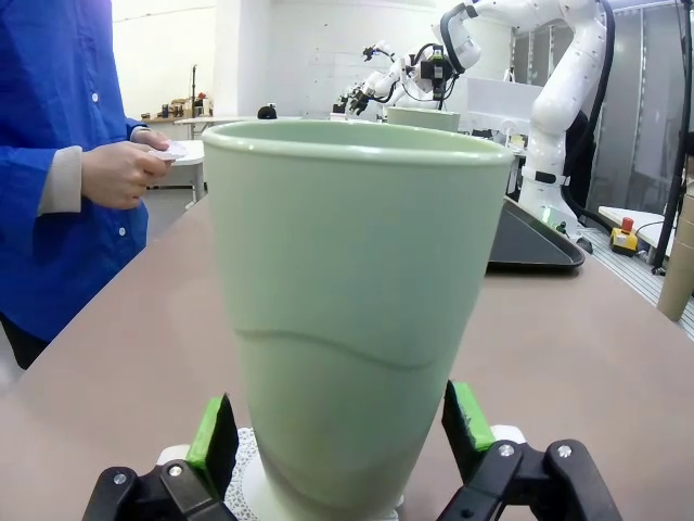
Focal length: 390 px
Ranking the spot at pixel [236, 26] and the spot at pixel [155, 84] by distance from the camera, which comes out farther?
The spot at pixel [155, 84] lies farther out.
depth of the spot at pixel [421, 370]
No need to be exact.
Maybe 0.10 metres.
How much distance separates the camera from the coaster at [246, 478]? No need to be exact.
0.17 metres, roughly.
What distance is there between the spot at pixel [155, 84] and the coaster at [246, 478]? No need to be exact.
roughly 5.32 metres
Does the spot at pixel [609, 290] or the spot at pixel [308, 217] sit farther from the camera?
The spot at pixel [609, 290] is further.
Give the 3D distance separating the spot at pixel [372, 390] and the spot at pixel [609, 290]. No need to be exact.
Around 0.42 metres, point to point.
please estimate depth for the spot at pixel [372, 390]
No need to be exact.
It's roughly 0.09 metres from the lens.
